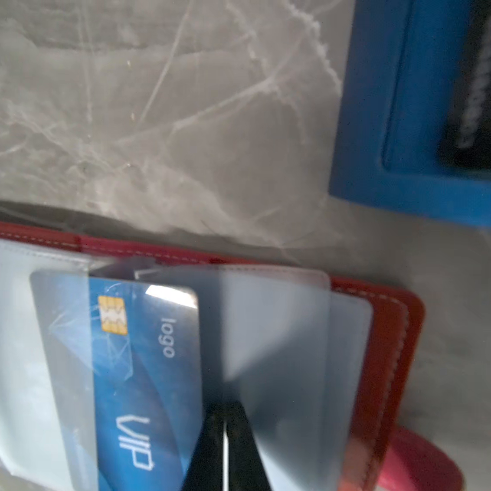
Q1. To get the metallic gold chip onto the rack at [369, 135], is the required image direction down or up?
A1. up

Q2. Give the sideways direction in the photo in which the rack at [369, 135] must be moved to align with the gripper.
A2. left

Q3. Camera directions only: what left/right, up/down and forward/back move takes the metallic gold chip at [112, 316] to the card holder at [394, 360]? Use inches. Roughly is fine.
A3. 3 right; 0 down; 0 back

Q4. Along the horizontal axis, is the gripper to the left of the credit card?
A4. No

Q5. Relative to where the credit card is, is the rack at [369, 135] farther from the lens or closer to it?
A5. closer

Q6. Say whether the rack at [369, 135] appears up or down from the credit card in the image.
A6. up

